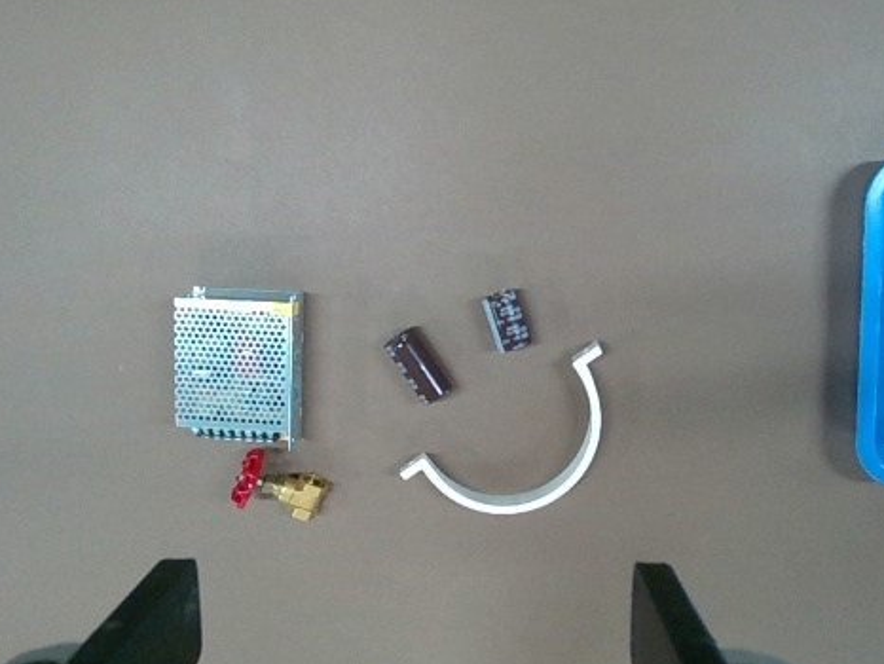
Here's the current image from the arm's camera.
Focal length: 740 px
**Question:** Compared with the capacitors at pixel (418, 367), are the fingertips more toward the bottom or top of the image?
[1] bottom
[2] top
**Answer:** 1

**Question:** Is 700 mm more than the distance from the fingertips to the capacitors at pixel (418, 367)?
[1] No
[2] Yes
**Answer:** 2

